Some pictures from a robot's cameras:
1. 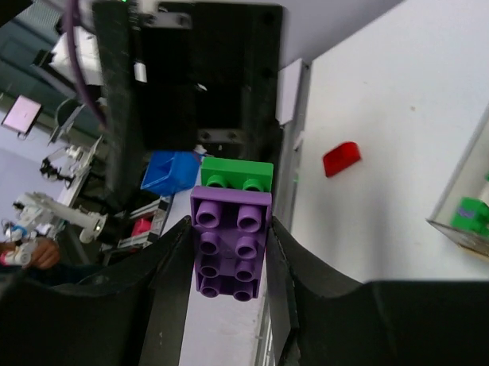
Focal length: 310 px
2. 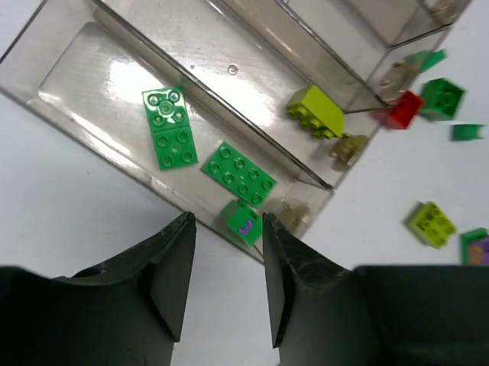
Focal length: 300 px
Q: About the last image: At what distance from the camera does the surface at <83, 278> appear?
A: approx. 2.7 inches
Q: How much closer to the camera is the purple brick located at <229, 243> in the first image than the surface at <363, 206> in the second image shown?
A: 7.2 inches
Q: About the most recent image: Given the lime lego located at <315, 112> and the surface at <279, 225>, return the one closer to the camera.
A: the surface at <279, 225>
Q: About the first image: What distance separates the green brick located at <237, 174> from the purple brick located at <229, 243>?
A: approx. 1.2 inches
